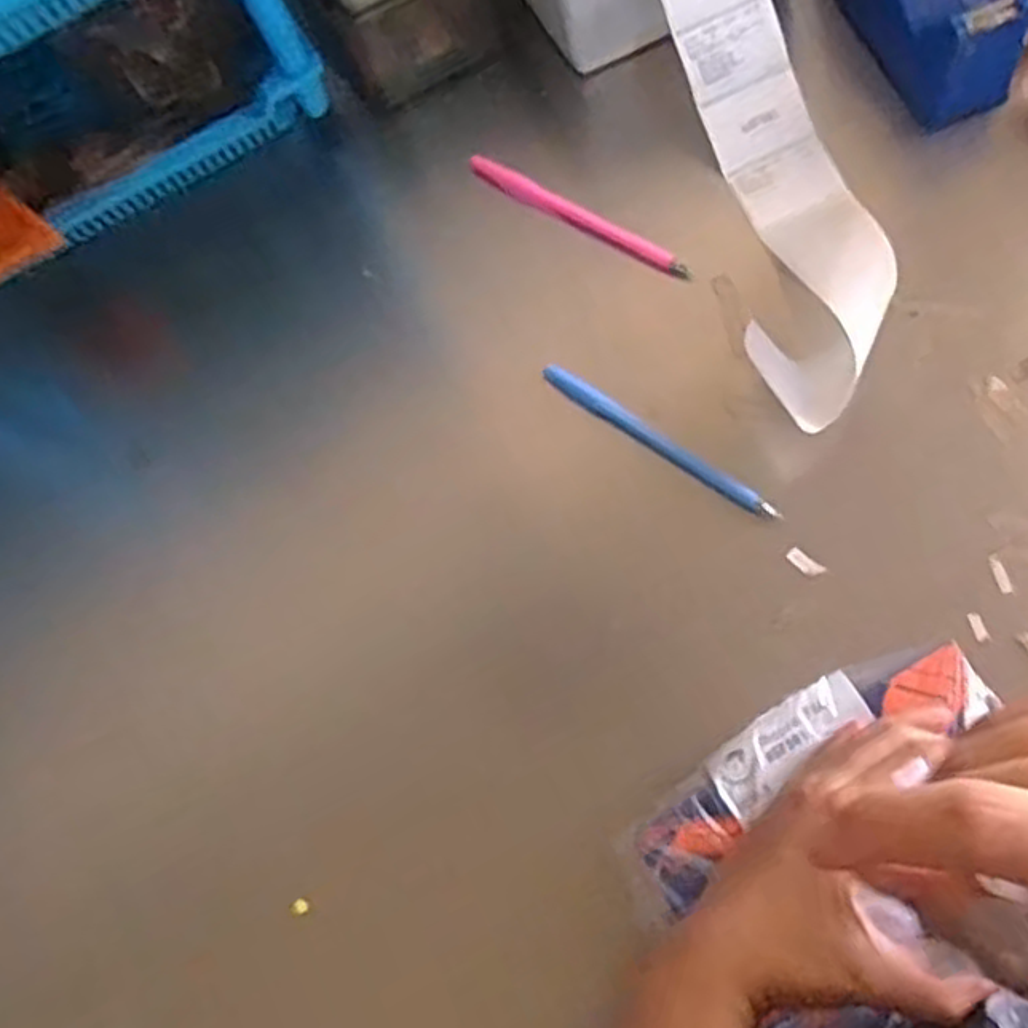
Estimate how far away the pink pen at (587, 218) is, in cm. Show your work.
Opposite edges: (470, 161), (690, 277)
Actual size across the line of sight ~ 15.3 cm
Apparent size = sqrt((690 - 470)**2 + (277 - 161)**2) = 249 px
Focal length ~ 1020 px
Depth = focal length * actual size / apparent size = 1020 * 15.3 / 249 = 62.7 cm
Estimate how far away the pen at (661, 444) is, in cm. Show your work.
Opposite edges: (544, 369), (774, 519)
Actual size across the line of sight ~ 15.3 cm
Apparent size = sqrt((774 - 544)**2 + (519 - 369)**2) = 275 px
Depth = focal length * actual size / apparent size = 1020 * 15.3 / 275 = 56.7 cm
